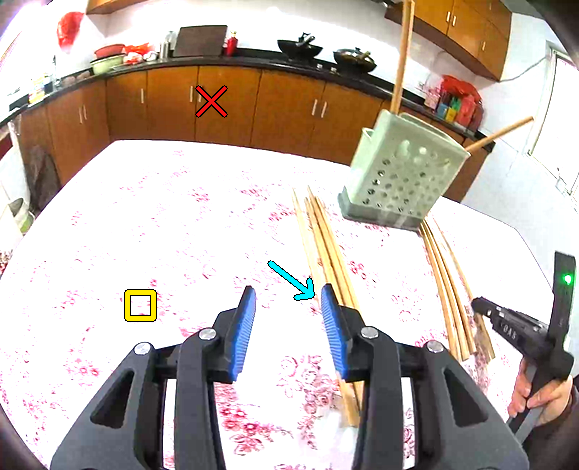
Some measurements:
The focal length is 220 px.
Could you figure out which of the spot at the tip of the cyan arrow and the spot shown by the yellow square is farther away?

the spot at the tip of the cyan arrow

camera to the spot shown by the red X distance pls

44.3 inches

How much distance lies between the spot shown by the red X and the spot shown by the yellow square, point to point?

53.3 inches

